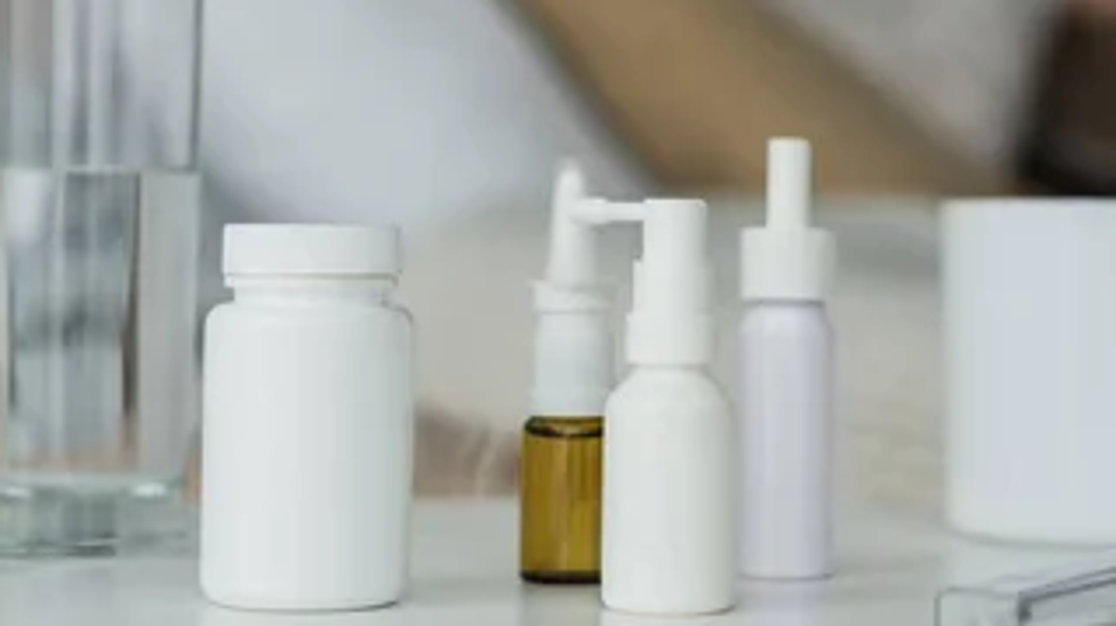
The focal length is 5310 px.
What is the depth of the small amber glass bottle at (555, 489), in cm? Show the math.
Opposite edges: (561, 416), (561, 583)
Real size: about 4.2 cm
Size in the image = 583 - 416 = 167 px
Distance from the camera = focal length * real size / size in the image = 5310 * 4.2 / 167 = 133.5 cm
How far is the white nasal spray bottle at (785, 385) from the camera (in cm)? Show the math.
Opposite edges: (787, 136), (785, 579)
Real size: about 11.4 cm
Size in the image = sqrt((787 - 785)^2 + (579 - 136)^2) = 443 px
Distance from the camera = focal length * real size / size in the image = 5310 * 11.4 / 443 = 136.6 cm
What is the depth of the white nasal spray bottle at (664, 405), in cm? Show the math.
Opposite edges: (648, 198), (676, 615)
Real size: about 10.1 cm
Size in the image = sqrt((676 - 648)^2 + (615 - 198)^2) = 418 px
Distance from the camera = focal length * real size / size in the image = 5310 * 10.1 / 418 = 128.3 cm
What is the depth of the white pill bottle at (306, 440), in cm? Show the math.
Opposite edges: (311, 223), (304, 611)
Real size: about 9.4 cm
Size in the image = sqrt((311 - 304)^2 + (611 - 223)^2) = 388 px
Distance from the camera = focal length * real size / size in the image = 5310 * 9.4 / 388 = 128.6 cm
